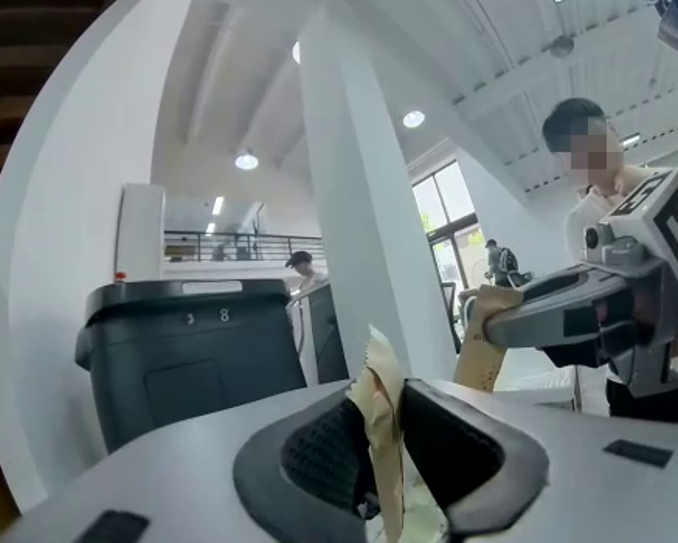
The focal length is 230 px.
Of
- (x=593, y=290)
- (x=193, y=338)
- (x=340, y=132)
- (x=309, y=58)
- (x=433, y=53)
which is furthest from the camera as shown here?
(x=433, y=53)

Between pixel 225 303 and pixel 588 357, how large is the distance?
0.621 metres

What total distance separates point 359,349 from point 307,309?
50.8 cm

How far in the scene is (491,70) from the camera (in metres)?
1.369

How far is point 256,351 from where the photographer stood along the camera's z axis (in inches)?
22.79

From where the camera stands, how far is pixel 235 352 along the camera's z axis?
53.6 centimetres

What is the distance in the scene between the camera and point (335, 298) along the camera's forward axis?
69.7 cm

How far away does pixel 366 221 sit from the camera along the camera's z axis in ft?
1.864

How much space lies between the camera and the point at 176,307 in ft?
1.542

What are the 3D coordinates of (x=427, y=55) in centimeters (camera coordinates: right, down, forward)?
(60.0, -167.0, 130.1)

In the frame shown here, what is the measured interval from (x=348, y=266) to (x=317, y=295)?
1.405 feet

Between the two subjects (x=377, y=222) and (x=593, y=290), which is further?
(x=377, y=222)

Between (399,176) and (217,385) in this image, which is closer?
(217,385)

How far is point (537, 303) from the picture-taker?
116 mm

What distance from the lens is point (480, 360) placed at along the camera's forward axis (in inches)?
5.43

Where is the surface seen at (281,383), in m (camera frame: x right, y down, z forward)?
(-0.159, 0.297, 0.599)

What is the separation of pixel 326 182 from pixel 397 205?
0.792ft

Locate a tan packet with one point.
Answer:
[380,419]
